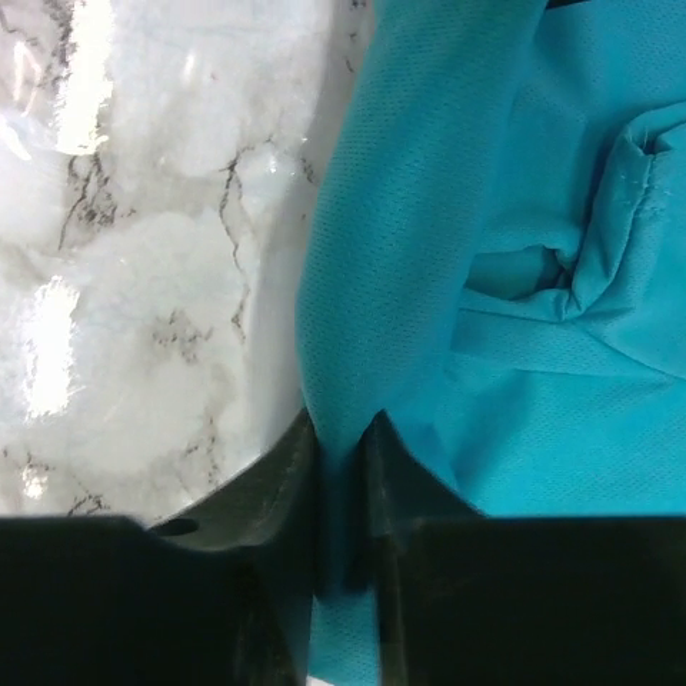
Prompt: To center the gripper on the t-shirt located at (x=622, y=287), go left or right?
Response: Going by the photo, right.

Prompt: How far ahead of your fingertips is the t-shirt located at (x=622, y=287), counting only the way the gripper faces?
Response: Something like 4.2 cm.

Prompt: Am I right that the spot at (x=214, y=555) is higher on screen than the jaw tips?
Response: No.

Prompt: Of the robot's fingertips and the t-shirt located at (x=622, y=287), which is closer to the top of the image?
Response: The t-shirt located at (x=622, y=287) is closer to the top edge than the robot's fingertips.

